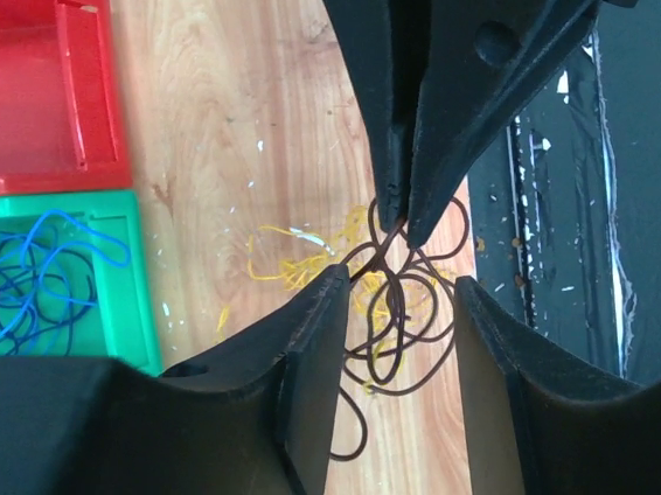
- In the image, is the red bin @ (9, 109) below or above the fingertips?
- Above
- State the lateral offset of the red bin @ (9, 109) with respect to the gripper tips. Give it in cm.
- Left by 25.1 cm
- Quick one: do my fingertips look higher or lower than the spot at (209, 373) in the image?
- Higher
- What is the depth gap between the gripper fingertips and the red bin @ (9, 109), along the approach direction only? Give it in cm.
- About 17.0 cm
